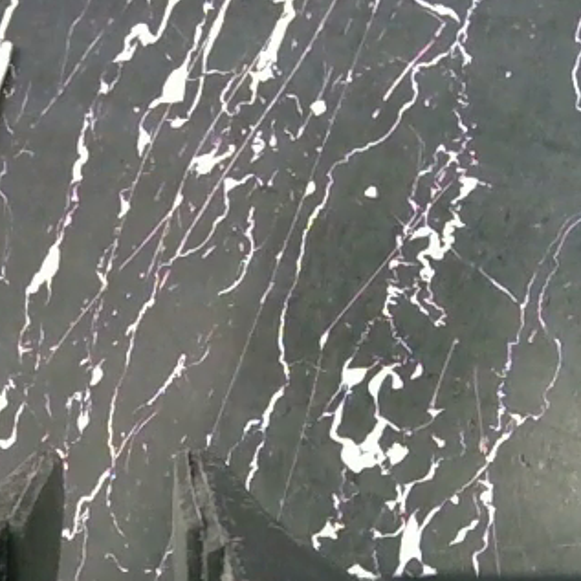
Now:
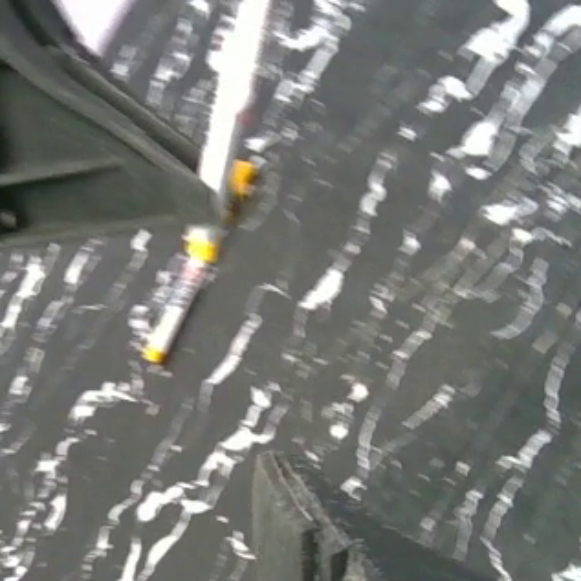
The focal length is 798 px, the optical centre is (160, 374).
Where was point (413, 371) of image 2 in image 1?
[144, 344]
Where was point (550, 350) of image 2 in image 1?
[272, 301]
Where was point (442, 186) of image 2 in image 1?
[145, 140]
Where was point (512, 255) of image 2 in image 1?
[222, 206]
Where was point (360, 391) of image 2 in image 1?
[97, 374]
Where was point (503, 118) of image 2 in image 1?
[194, 61]
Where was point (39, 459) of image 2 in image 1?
out of view
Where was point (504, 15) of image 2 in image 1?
out of view
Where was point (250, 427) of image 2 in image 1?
out of view
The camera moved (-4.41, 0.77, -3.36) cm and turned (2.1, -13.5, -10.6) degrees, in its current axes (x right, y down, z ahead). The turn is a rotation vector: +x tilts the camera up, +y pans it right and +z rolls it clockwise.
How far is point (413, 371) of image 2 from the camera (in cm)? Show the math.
Match in image 1: (144, 344)
Lens distortion: small
Corrected for the turn = (144, 344) rotated by (-2.1, 13.5, 10.6) degrees = (337, 388)
Shift in x = 337 − 413 = -76 px
Pixels from centre = 337 − 160 = 177 px
Depth = (focal length × move right − pixels from centre × move ahead) ÷ shift = (798 × (-4.41) − 177 × (-3.36)) ÷ (-76) = (-3519.18 − (-594.72)) ÷ (-76) = -2924.46 ÷ (-76) = 38.5 cm
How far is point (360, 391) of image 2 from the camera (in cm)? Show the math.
Match in image 1: (97, 374)
Lens distortion: small
Corrected for the turn = (97, 374) rotated by (-2.1, 13.5, 10.6) degrees = (283, 409)
Shift in x = 283 − 360 = -77 px
Pixels from centre = 283 − 160 = 123 px
Depth = (focal length × move right − pixels from centre × move ahead) ÷ shift = (798 × (-4.41) − 123 × (-3.36)) ÷ (-77) = (-3519.18 − (-413.28)) ÷ (-77) = -3105.9 ÷ (-77) = 40.3 cm
